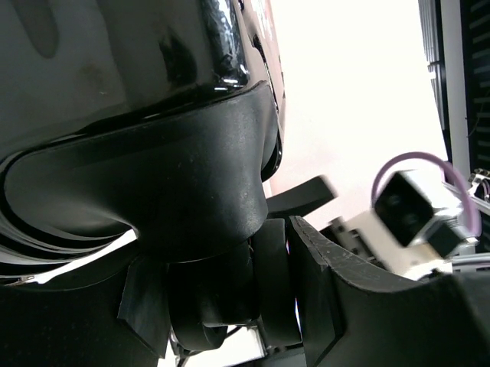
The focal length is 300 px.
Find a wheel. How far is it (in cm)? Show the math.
Location: (276, 296)
Endpoints: (257, 285), (290, 281)
Span in the image = √((290 − 257)² + (285 − 281)²) = 33 px
Real span ≈ 1.2 cm
Depth = focal length × real span / span in the image = 300 × 1.2 / 33 = 10.9 cm
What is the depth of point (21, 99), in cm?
6.8
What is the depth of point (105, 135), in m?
0.070
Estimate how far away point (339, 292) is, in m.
0.066
